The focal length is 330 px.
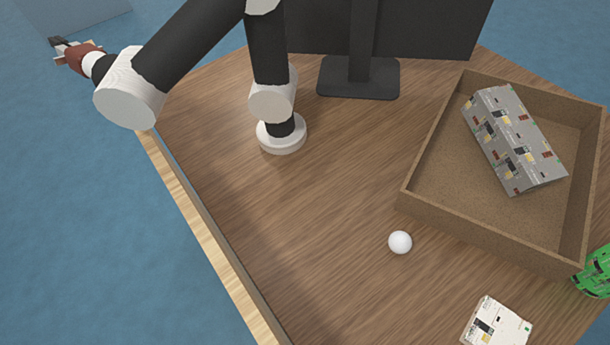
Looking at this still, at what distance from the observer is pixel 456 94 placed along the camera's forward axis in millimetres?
835

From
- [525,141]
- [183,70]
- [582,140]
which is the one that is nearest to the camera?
[183,70]

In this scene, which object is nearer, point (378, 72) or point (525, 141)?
point (525, 141)

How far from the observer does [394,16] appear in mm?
739

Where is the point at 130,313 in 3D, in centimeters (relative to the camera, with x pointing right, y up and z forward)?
(-63.4, -51.4, 118.5)

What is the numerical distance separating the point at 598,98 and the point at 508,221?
4.977 feet

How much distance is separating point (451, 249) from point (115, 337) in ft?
3.817

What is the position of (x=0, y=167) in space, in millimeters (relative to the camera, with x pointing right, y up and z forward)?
(-1515, 23, 1621)

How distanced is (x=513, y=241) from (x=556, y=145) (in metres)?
0.332

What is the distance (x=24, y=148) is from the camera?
1.684m

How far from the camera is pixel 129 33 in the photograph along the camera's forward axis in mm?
2227

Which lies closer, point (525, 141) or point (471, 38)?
point (525, 141)

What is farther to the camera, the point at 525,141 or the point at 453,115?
the point at 453,115

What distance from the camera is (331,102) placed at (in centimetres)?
85.3

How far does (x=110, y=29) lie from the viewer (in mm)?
2274

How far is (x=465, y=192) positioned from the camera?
67.5cm

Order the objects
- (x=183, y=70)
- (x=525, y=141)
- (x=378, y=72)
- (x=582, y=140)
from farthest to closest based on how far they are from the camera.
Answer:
(x=378, y=72) > (x=582, y=140) > (x=525, y=141) > (x=183, y=70)

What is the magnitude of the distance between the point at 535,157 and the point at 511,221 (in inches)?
5.10

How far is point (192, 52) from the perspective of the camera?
0.490 m

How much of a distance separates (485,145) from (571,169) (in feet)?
0.657

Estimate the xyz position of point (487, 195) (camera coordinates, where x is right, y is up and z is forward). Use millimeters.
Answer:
(374, -48, 668)

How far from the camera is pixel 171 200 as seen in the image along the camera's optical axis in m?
1.446

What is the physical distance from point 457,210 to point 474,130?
6.95 inches
